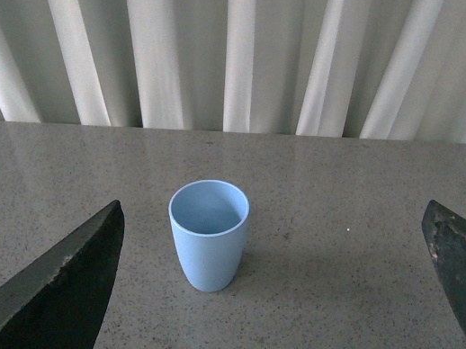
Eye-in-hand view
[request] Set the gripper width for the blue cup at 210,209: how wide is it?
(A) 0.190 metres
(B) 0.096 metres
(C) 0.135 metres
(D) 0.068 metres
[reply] D
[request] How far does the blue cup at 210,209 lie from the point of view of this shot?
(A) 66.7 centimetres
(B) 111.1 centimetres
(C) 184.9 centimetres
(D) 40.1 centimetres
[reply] D
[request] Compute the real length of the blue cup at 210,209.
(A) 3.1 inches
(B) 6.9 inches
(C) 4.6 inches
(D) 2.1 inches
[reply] C
